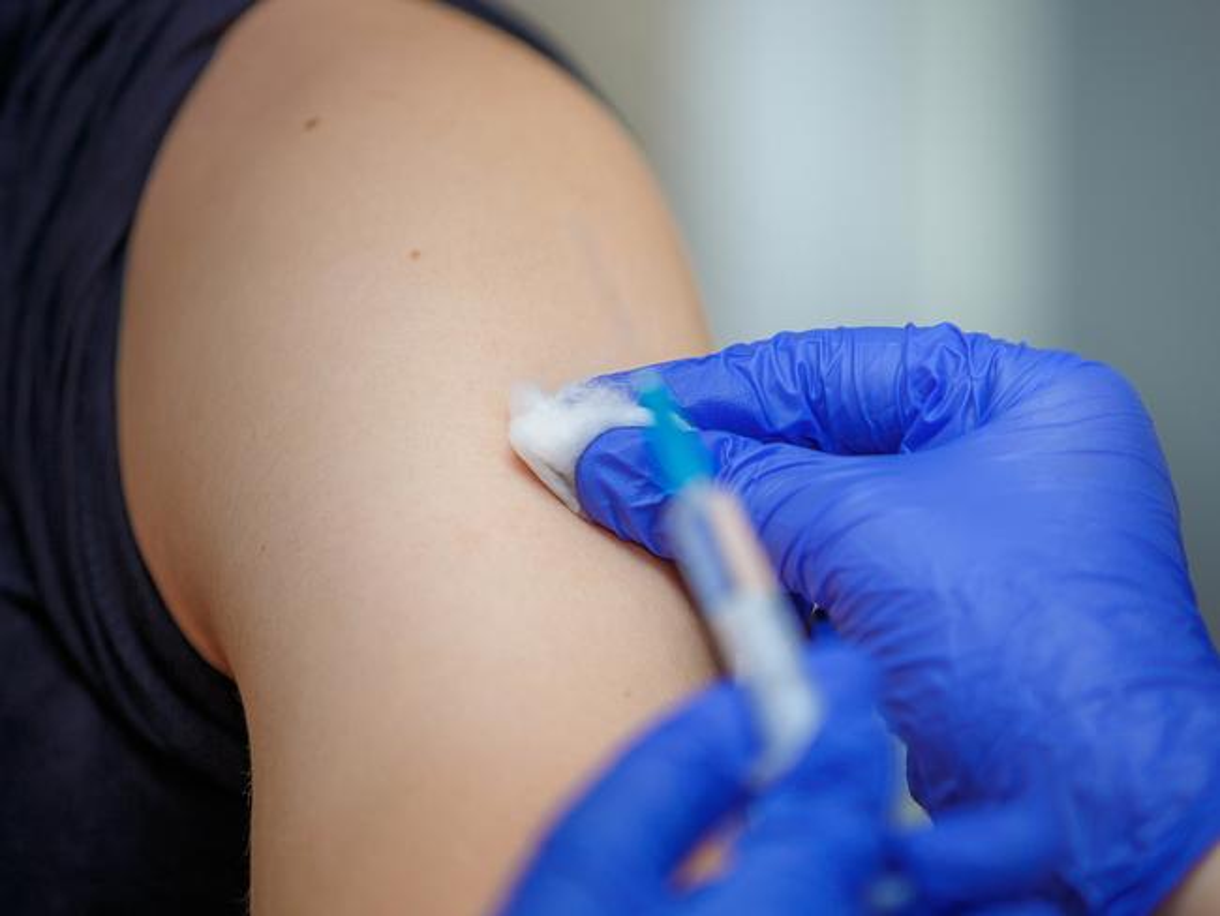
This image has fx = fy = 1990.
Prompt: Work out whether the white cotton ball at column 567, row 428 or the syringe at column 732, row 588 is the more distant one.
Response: the white cotton ball

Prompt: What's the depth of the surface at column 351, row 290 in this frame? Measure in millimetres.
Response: about 374 mm

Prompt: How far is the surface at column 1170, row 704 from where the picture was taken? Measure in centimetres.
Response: about 32.6 cm

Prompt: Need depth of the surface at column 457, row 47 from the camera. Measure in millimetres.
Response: about 420 mm

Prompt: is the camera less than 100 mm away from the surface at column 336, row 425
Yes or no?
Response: no

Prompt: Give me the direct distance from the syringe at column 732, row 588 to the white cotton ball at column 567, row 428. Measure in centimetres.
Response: about 9.3 cm

